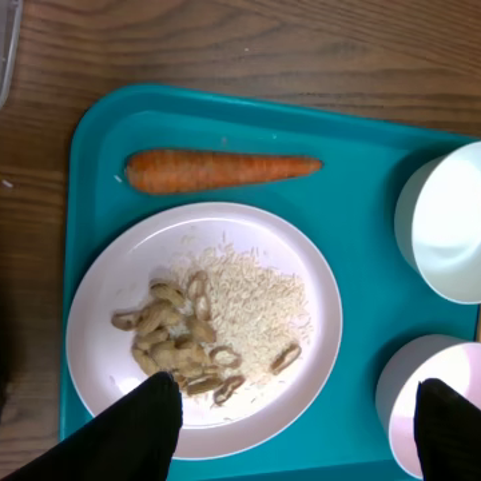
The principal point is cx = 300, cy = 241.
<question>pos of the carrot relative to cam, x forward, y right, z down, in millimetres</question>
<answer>(260, -83, -42)</answer>
